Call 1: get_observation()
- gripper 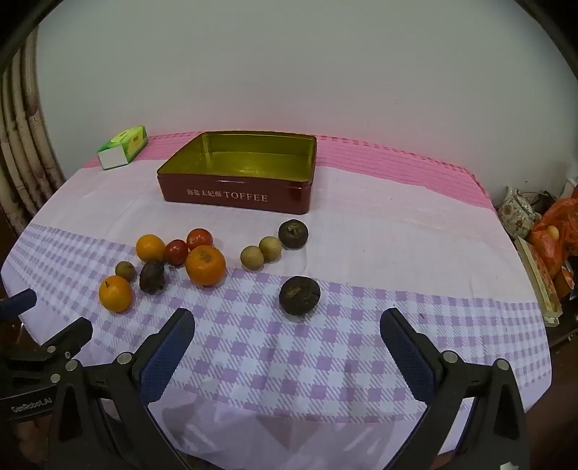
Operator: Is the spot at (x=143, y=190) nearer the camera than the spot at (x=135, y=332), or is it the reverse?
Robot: The spot at (x=135, y=332).
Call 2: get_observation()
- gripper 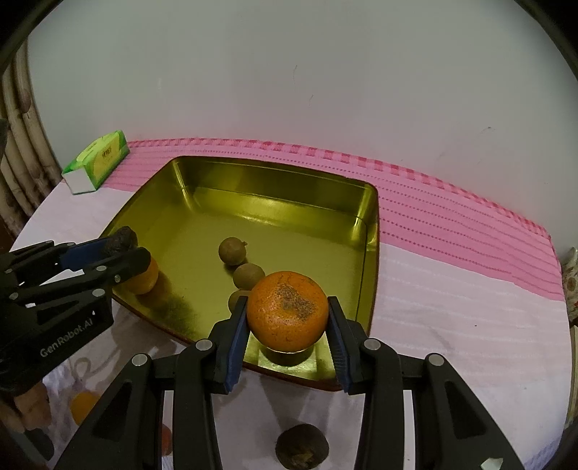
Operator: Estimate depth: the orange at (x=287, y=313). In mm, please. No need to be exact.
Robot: About 92 mm.
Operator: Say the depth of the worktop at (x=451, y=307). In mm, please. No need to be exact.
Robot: About 164 mm.
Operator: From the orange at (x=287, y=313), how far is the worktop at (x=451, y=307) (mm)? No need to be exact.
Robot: About 175 mm.
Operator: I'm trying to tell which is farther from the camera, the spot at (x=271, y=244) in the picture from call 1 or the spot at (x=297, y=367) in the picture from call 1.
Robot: The spot at (x=271, y=244) in the picture from call 1.
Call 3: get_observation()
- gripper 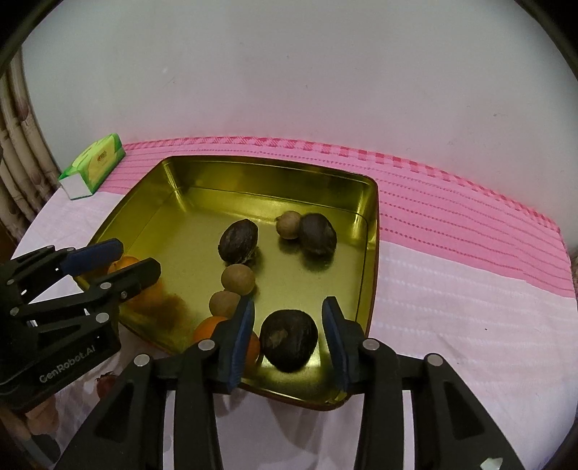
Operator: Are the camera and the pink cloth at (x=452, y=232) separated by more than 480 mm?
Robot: No.
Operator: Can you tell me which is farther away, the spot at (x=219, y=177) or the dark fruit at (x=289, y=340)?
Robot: The spot at (x=219, y=177).
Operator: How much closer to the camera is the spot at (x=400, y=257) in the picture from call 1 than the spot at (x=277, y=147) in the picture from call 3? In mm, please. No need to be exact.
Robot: 50 mm.
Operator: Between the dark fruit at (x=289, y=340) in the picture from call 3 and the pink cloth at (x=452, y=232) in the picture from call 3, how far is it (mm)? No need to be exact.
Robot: About 208 mm.
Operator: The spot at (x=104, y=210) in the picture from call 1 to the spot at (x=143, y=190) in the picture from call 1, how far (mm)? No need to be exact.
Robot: About 85 mm.
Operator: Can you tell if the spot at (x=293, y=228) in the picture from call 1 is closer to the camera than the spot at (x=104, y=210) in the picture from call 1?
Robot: Yes.
